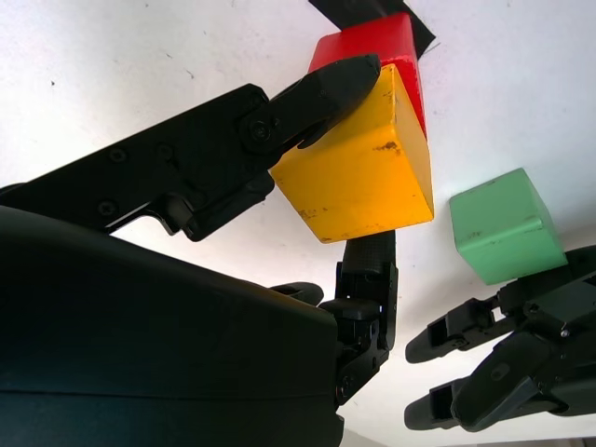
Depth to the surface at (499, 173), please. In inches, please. 9.3in.
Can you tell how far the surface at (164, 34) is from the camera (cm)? 20.6cm.
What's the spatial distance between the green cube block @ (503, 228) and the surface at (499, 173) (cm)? 4.4cm.
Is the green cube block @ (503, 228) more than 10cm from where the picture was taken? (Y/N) Y.
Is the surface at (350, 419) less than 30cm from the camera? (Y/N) N.
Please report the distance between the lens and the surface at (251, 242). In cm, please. 34.0cm.
